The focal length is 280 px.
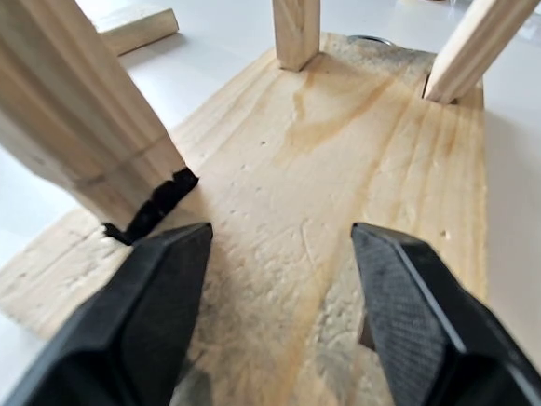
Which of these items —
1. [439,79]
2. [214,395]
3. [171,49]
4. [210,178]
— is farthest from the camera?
[171,49]

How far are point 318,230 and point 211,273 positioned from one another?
0.044 metres

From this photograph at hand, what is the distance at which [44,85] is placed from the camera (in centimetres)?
7.4

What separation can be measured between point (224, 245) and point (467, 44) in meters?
0.155

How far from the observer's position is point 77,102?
0.080 meters

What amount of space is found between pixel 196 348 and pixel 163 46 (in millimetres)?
271

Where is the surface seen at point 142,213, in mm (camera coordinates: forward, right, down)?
(104, -47, 4)

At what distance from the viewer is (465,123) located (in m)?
0.156

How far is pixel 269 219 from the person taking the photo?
113mm

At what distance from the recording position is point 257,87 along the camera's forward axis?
185mm

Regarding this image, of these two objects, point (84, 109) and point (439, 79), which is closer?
point (84, 109)

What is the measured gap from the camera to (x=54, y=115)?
0.253 feet

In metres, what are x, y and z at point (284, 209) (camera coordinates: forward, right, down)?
(0.117, 0.006, 0.003)

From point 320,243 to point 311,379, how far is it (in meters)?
0.046

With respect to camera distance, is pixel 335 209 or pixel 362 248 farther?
pixel 335 209

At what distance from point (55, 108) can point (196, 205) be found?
55mm

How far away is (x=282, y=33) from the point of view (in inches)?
7.20

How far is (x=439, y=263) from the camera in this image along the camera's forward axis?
0.209 ft

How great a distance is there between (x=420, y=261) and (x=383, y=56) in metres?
0.200

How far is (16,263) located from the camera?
0.315ft

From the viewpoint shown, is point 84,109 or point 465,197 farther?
point 465,197

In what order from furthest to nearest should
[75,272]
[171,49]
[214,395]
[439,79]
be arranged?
[171,49] > [439,79] > [75,272] > [214,395]

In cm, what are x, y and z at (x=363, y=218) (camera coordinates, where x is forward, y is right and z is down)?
(11.4, 3.8, 0.6)
